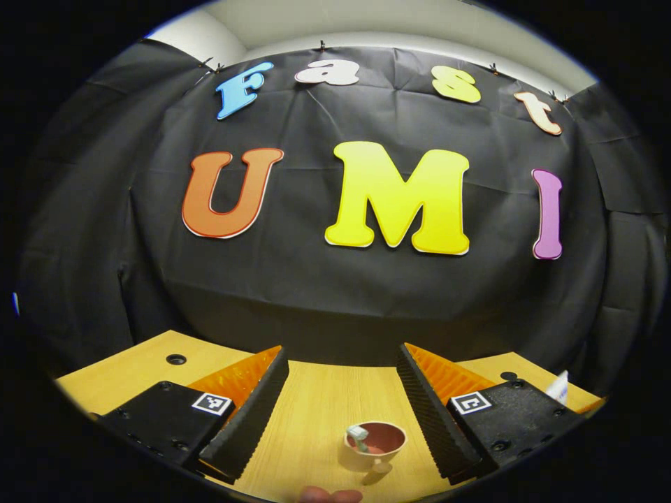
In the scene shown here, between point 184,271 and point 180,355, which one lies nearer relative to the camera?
point 180,355

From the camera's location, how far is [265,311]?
460mm

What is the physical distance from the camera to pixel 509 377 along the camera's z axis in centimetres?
32.2

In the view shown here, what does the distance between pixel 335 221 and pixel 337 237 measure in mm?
41

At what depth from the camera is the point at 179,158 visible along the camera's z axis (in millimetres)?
506

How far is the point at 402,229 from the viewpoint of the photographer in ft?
1.545

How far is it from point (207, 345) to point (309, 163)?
1.895 ft

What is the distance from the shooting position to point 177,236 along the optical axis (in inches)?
19.03

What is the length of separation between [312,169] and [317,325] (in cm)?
40.5

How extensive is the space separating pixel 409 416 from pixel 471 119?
2.814ft

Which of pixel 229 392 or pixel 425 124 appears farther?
pixel 425 124

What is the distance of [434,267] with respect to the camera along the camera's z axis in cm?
45.7

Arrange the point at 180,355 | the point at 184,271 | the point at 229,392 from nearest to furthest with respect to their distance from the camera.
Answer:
the point at 229,392 < the point at 180,355 < the point at 184,271

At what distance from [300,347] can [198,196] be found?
499 millimetres

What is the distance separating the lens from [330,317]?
0.453 metres

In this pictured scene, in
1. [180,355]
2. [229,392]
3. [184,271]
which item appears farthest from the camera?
[184,271]

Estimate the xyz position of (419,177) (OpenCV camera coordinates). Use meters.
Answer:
(0.196, -0.202, 0.478)

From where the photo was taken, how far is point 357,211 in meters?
0.479

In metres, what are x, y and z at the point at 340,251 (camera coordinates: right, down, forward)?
(0.009, 0.001, 0.471)

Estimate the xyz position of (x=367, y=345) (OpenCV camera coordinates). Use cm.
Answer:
(6.8, 23.6, 45.1)

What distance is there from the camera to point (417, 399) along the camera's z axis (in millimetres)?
85

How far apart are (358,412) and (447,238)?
1.466ft
